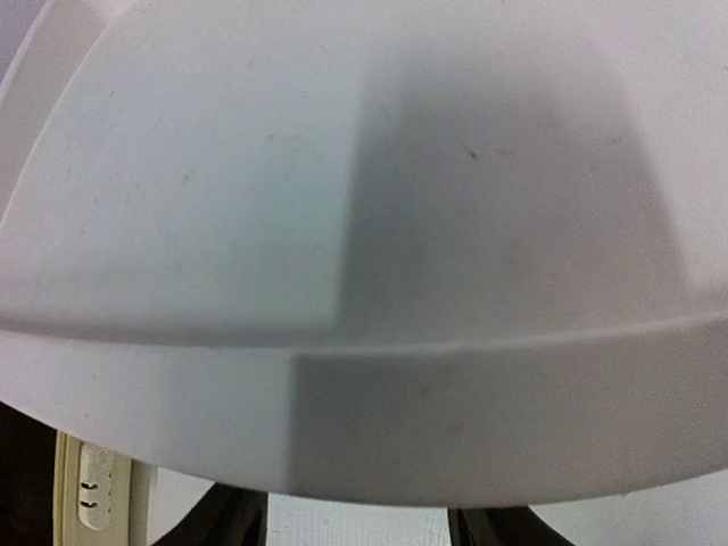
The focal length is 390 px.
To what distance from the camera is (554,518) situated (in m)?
0.206

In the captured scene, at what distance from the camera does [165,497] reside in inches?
11.71

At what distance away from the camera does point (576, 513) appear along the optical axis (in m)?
0.202

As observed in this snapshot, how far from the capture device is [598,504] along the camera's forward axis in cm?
19.9

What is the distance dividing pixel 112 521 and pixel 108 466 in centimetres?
6.0

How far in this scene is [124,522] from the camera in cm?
27.0

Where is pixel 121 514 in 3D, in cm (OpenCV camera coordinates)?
(-21.3, 21.9, 26.5)

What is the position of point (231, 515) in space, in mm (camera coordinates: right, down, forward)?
(-25, 48, 65)

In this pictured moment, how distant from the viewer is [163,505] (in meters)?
0.295

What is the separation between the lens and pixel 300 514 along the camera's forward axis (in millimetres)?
260

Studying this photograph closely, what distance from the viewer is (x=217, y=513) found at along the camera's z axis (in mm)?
64

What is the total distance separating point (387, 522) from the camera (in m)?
0.240

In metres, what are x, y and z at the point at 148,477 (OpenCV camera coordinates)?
(-0.202, 0.198, 0.310)
